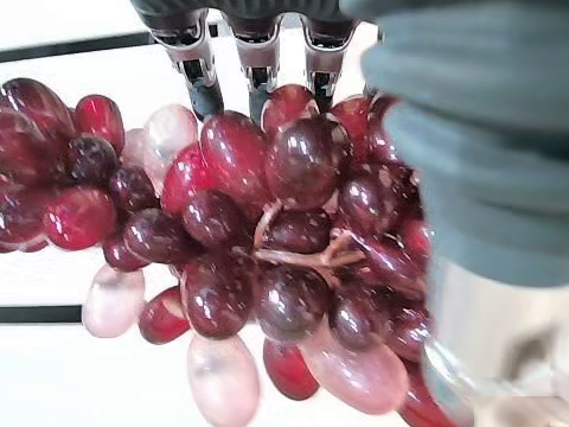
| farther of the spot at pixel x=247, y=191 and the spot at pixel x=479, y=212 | The spot at pixel x=247, y=191 |
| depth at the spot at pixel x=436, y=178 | 61 mm |
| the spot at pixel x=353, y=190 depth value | 107 mm |
